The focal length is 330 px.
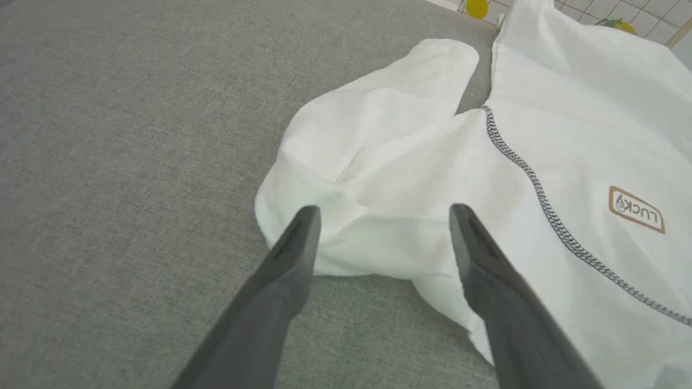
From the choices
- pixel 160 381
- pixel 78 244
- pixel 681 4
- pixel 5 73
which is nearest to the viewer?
pixel 160 381

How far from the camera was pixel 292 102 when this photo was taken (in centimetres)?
21.6

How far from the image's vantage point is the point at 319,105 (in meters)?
0.180

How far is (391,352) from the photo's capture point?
15.1 cm

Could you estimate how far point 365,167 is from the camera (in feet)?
0.529

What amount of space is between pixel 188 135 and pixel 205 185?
0.036 m

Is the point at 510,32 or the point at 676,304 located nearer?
the point at 676,304

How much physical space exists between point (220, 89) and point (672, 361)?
277 mm

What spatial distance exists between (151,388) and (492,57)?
0.318 meters

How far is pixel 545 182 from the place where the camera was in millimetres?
199

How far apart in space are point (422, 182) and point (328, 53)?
0.452 feet

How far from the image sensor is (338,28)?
0.874 ft

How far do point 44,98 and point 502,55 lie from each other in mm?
326

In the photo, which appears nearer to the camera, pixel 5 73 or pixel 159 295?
pixel 159 295

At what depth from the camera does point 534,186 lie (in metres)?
0.193

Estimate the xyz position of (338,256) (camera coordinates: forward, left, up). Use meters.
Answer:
(0.144, 0.003, -0.027)

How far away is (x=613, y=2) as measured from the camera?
639mm

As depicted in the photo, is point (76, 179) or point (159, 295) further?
point (76, 179)

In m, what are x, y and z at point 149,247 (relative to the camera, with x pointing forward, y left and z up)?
(0.161, 0.092, -0.025)

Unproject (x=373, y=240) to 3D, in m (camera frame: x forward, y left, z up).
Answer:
(0.136, -0.011, -0.019)

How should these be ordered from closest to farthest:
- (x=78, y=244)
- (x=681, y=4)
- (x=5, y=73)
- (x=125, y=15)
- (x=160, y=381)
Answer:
(x=160, y=381) < (x=78, y=244) < (x=5, y=73) < (x=125, y=15) < (x=681, y=4)

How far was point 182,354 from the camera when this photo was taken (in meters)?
0.142

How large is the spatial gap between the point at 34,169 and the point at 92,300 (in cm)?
8.0
